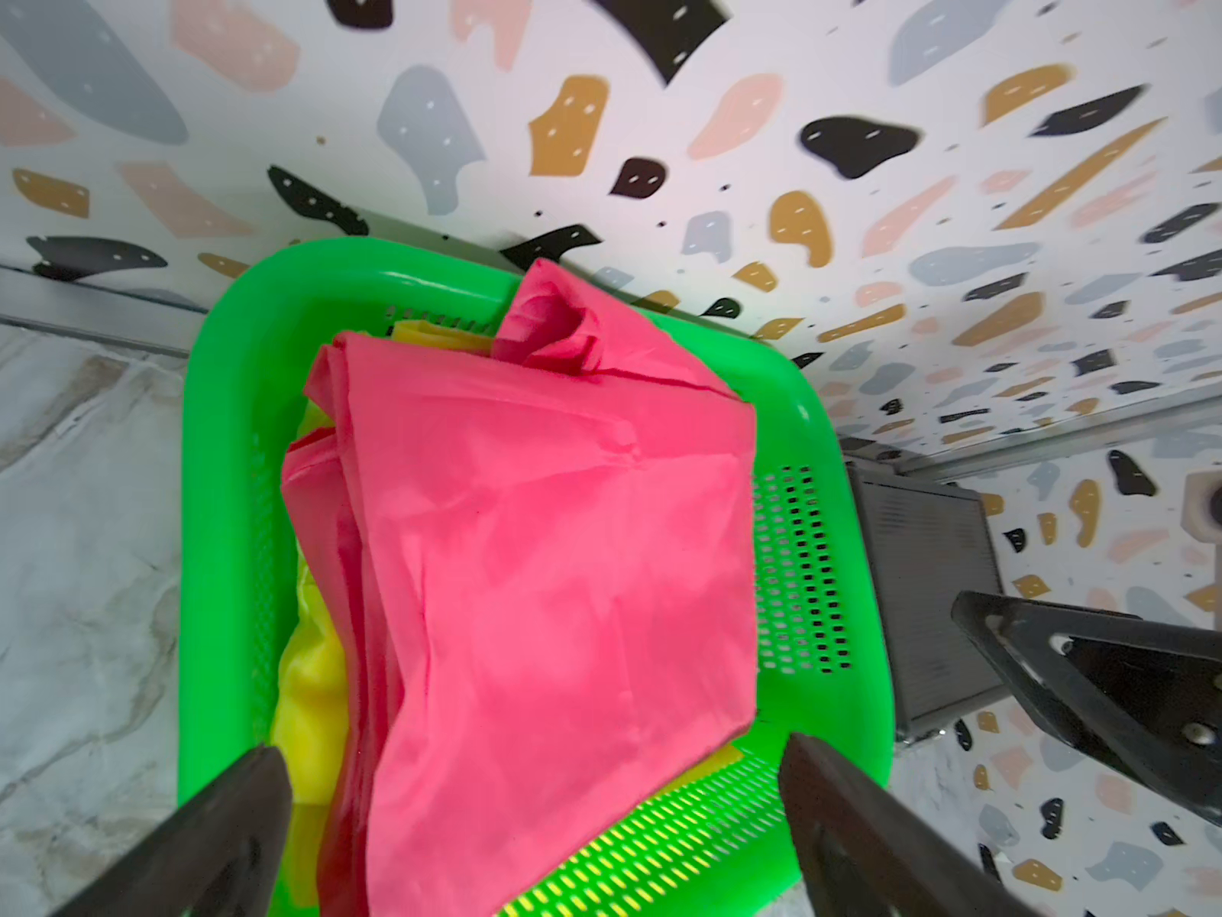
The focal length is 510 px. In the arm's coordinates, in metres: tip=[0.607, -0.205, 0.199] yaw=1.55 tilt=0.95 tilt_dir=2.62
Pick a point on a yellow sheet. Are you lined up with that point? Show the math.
Yellow sheet: at (308, 682)
Spot straight below the gripper: (397, 723)
Gap right in the picture ≈ -0.017 m
Gap up in the picture ≈ 0.010 m
Picture right, in the arm's axes = (cos(yaw), sin(yaw)) = (cos(1.55), sin(1.55)) = (0.021, 1.000)
Picture up, in the arm's axes = (-sin(yaw), cos(yaw)) = (-1.000, 0.021)
Move = gap right × picture right + gap up × picture up = -0.017 × (0.021, 1.000) + 0.010 × (-1.000, 0.021) = (-0.010, -0.017) m
Goal = tip + move = (0.607, -0.205) + (-0.010, -0.017) = (0.597, -0.222) m
Length of the move = √((-0.010)² + (-0.017)²) = 0.01972 m
Lined up (within 0.02 m)? 0.01972 < 0.02, so yes
